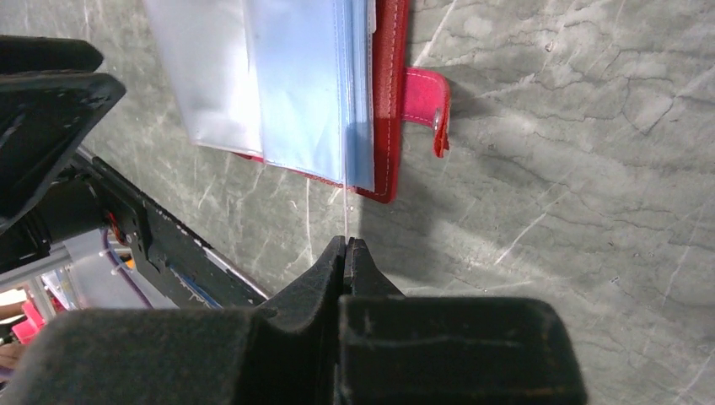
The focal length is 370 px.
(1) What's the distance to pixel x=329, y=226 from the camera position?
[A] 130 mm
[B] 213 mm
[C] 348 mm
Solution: [B] 213 mm
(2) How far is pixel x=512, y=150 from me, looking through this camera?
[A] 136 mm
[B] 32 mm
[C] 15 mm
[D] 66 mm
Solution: [A] 136 mm
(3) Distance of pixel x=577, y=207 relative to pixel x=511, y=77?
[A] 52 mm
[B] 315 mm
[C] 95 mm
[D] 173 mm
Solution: [A] 52 mm
